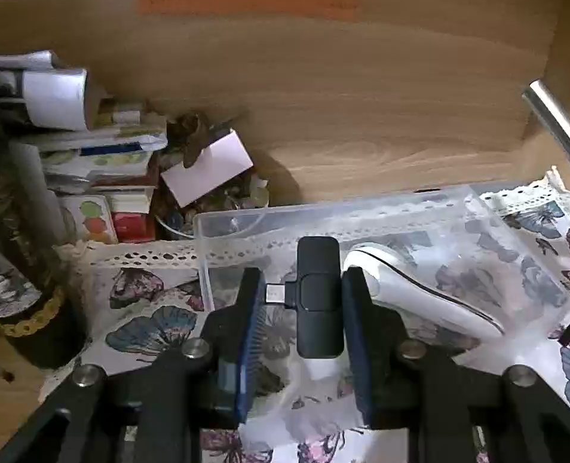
Please compare point (274, 117) and the small black plug-in gadget at pixel (324, 301) and say which is nearer to the camera.
Answer:
small black plug-in gadget at pixel (324, 301)
what is distance of point (0, 147) to the camera
Give it in centimeters.
Answer:
15.0
what is distance between point (413, 42) and the small black plug-in gadget at pixel (324, 301)
Give it in centimeters.
Answer:
33.3
Estimate how far from the lens point (480, 52) is. Give it in centimeters.
Answer:
35.7
Give me the depth of point (332, 433). Give it in centimeters.
Answer:
21.5
Which one is less deep in the scene, point (413, 42) or point (176, 9)?
Answer:
point (176, 9)
What's the distance to point (392, 107) from the camera position? Give it in centimeters.
Answer:
38.4
